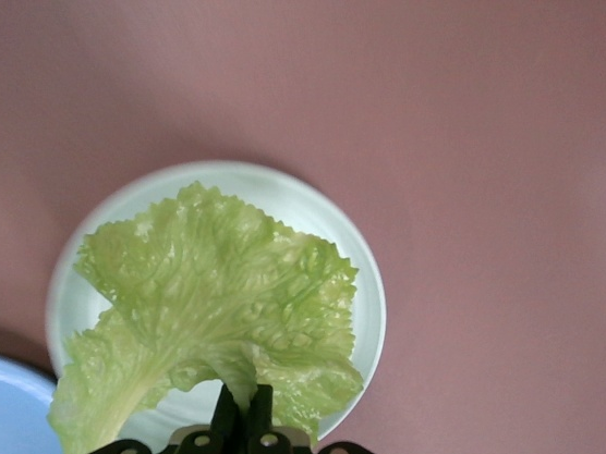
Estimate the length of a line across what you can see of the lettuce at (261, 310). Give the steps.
Physical size ≈ 9.3 cm
Endpoints: (97, 324), (351, 303)
Size in pixels = √((351 − 97)² + (324 − 303)²) = 255 px
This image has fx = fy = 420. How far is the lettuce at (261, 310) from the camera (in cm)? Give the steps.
Distance = focal length × physical size ÷ size in pixels = 420 × 9.3 ÷ 255 = 15.3 cm
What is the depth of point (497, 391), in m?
0.319
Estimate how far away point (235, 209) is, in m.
0.153
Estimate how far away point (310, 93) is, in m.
0.249
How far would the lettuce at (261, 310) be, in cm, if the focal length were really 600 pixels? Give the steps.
Distance = focal length × physical size ÷ size in pixels = 600 × 9.3 ÷ 255 = 21.9 cm
